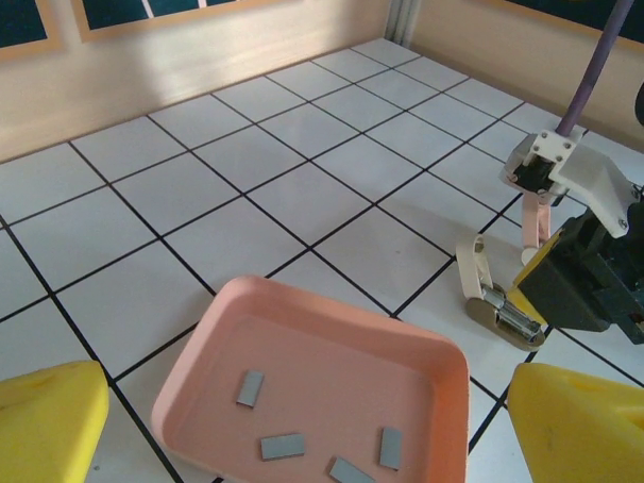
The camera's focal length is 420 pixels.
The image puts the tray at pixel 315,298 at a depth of 31.5 centimeters.
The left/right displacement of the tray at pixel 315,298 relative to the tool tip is 0.7 centimeters to the right.
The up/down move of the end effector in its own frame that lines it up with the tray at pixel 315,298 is 11.3 centimeters down.
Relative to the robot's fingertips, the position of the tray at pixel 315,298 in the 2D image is higher.
